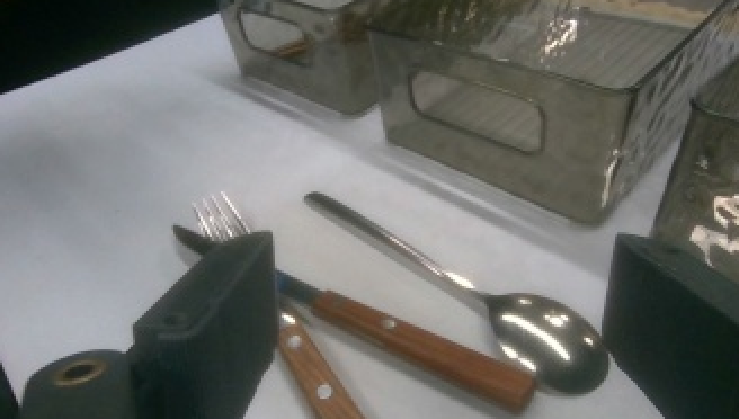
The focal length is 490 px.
Estimate the extra distance from the camera to the surface at (197, 43) compared with the surface at (465, 66). Answer in millimeters. Leave out the unit.

263

Estimate the extra distance from the camera to the surface at (120, 149) compared with the surface at (165, 197). Answer in millimeters. Leave out the unit.

52

Estimate the extra distance from the camera to the surface at (52, 341) compared with the surface at (602, 386). Answer in millimeters. Leave out the unit.

59

